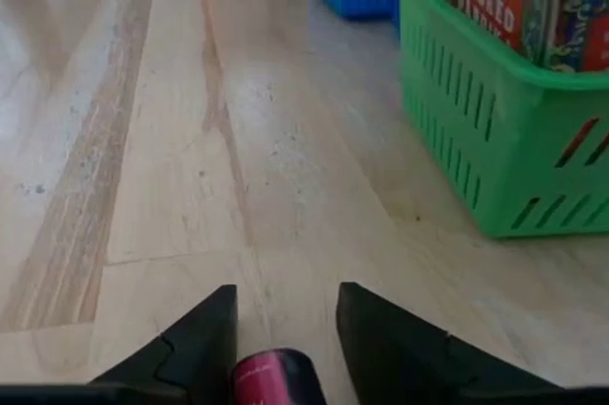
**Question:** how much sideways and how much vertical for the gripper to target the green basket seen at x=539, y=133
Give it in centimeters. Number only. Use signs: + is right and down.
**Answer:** (+6.7, -4.2)

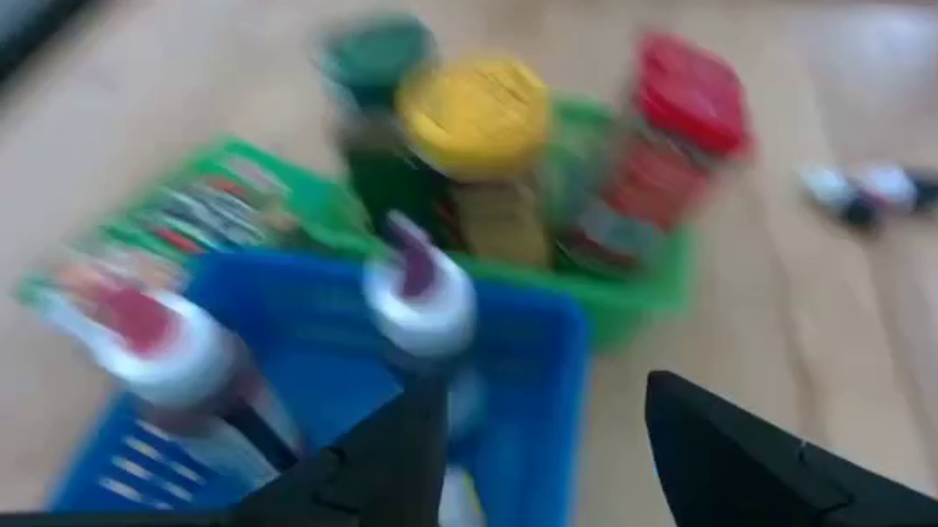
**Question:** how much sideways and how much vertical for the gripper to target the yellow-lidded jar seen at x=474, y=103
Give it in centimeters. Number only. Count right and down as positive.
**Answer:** (-1.6, -5.1)

